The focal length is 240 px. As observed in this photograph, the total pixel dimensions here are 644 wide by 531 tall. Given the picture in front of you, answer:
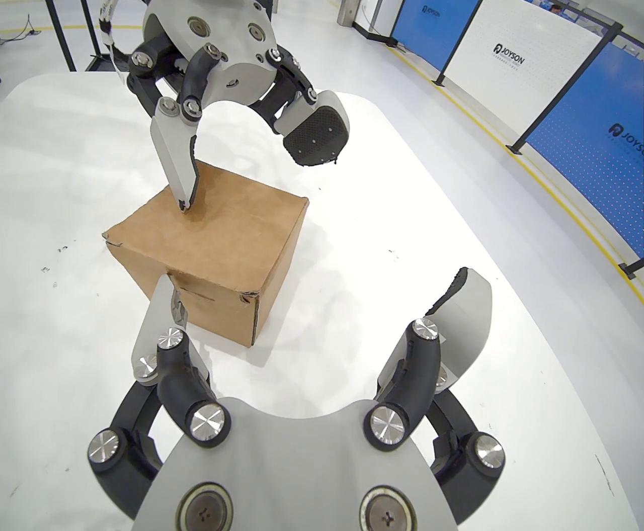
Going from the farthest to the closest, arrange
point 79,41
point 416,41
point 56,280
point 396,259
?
point 416,41 → point 79,41 → point 396,259 → point 56,280

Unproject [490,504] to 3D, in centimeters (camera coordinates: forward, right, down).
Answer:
(14.9, 13.1, 16.9)

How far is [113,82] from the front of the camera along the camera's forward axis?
0.34 meters

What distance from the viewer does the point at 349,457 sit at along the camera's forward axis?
0.05m

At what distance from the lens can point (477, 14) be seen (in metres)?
2.11

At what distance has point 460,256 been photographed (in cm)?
27.6

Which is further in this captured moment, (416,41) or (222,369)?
(416,41)

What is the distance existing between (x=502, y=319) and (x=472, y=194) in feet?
5.99

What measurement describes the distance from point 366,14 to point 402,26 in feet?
1.94

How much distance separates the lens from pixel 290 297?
0.21 m

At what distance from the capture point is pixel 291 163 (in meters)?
0.31

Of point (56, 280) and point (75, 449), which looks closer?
point (75, 449)

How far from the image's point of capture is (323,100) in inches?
6.48

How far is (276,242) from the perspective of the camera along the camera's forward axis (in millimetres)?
128

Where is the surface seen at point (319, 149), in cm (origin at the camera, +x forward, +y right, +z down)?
(19.6, 1.1, -9.2)

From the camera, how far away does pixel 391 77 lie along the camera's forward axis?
258.4cm

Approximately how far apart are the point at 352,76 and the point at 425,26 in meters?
1.39

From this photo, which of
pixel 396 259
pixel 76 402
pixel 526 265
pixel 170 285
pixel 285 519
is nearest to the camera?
pixel 285 519

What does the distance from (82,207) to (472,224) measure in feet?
5.92

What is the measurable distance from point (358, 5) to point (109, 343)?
15.780 feet

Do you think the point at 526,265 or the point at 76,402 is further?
the point at 526,265

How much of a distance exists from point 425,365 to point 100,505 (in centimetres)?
18.3

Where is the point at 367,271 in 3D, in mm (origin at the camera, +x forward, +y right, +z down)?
(237, 60, 11)
